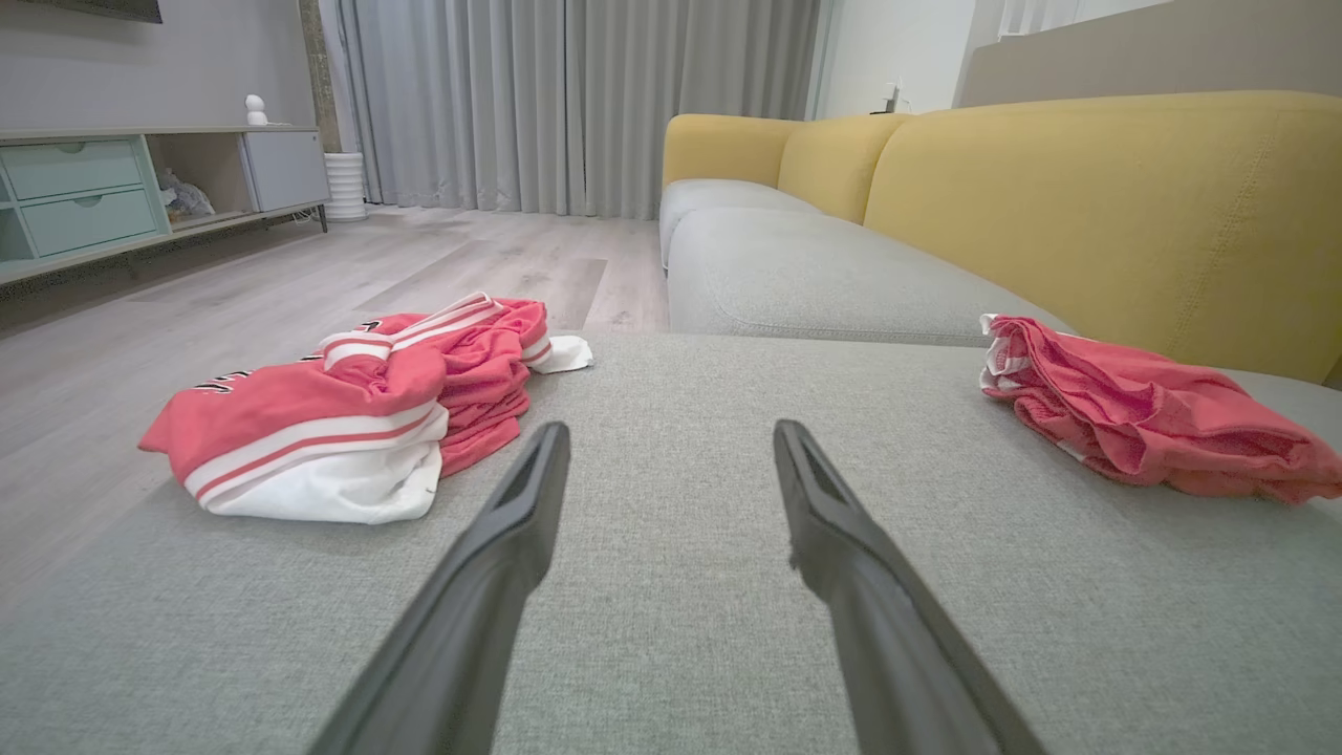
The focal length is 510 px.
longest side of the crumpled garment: 0.252 m
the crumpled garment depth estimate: 0.241 m
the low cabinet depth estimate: 1.504 m
